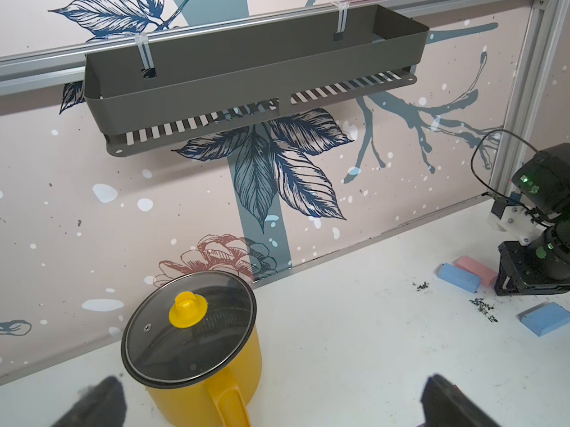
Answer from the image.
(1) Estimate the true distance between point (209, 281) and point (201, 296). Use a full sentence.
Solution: Point (209, 281) and point (201, 296) sit about 2.9 centimeters from each other.
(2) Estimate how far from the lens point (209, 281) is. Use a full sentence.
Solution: The range from the camera to point (209, 281) is 43.4 centimeters.
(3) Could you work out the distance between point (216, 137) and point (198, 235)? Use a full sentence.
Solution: As the crow flies, point (216, 137) to point (198, 235) is 17.4 centimeters.
